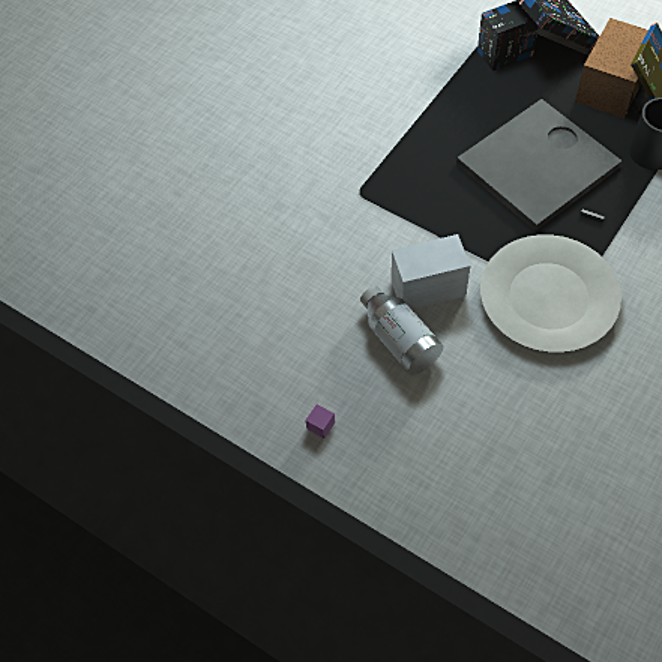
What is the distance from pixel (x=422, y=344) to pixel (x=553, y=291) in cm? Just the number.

21

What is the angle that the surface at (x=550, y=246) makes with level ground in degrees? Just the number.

12

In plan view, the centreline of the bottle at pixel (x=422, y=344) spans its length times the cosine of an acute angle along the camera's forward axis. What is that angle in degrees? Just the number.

31

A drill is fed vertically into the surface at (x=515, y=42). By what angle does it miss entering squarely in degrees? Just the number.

90

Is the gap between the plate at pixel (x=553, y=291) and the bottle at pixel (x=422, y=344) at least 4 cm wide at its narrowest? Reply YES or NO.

YES

